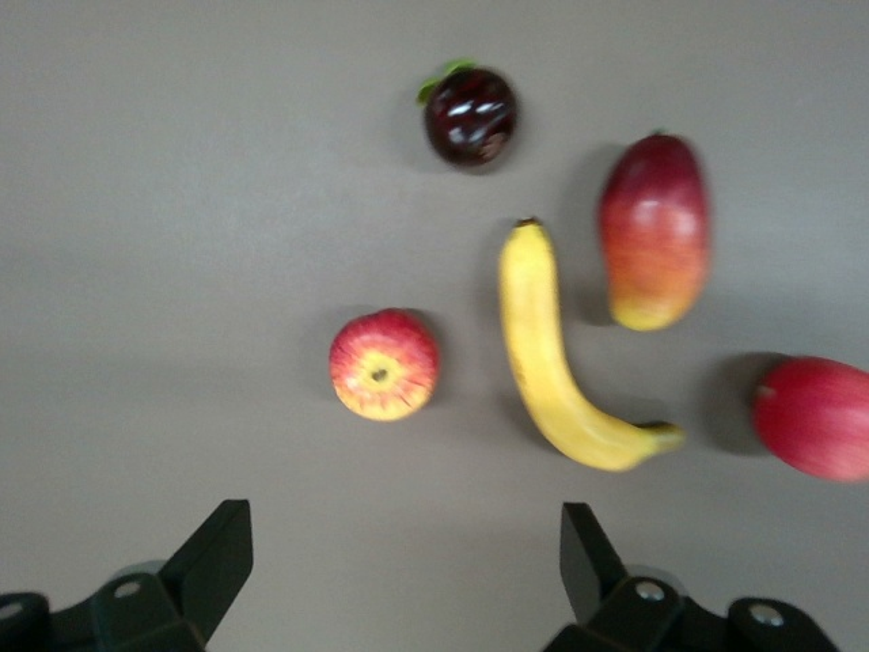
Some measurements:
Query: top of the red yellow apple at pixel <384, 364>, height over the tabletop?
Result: The top of the red yellow apple at pixel <384, 364> is 2.4 inches above the tabletop.
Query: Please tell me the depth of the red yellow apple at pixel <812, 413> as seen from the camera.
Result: The distance from the camera to the red yellow apple at pixel <812, 413> is 12.4 inches.
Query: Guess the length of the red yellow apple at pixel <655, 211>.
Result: The real-world length of the red yellow apple at pixel <655, 211> comes to approximately 4.7 inches.
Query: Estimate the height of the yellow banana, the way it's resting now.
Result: As it sits, the yellow banana is 1.5 inches tall.
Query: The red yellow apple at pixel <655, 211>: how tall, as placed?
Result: The red yellow apple at pixel <655, 211> stands 2.3 inches high.
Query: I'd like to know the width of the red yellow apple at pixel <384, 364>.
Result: From the image, the width of the red yellow apple at pixel <384, 364> is estimated at 2.8 inches.
